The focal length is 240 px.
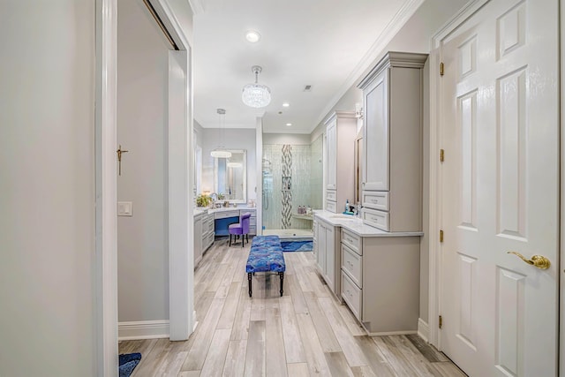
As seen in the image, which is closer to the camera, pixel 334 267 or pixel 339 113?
pixel 334 267

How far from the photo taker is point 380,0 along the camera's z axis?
2154mm

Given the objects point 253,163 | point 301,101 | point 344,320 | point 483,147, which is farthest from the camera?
point 253,163

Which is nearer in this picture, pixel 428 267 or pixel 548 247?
pixel 548 247

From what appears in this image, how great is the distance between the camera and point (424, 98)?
2.07 meters

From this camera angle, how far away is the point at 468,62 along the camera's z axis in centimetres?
162

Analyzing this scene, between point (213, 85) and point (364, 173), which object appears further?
point (213, 85)

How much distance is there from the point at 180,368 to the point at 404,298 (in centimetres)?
187

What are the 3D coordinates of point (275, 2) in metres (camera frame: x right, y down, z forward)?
(-0.06, -1.70, 2.19)

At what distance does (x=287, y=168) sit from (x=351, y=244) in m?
4.70

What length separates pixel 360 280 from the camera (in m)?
2.12

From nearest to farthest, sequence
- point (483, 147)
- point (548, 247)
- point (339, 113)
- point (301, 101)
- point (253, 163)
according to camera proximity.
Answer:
point (548, 247), point (483, 147), point (339, 113), point (301, 101), point (253, 163)

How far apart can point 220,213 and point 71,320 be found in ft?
16.1

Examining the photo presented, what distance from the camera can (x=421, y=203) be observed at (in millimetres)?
2100

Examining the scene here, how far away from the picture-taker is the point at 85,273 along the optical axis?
2.64 ft

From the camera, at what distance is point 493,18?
141 centimetres

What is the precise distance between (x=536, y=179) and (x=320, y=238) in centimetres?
250

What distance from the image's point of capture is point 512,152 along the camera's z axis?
1314mm

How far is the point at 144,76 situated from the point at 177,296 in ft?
6.26

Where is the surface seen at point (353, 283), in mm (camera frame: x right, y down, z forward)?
(681, 913, 2295)

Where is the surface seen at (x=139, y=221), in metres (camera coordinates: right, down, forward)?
(-1.26, 0.29, 2.11)

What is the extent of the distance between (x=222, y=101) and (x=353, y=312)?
14.0 feet

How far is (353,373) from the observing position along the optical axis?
1646 mm
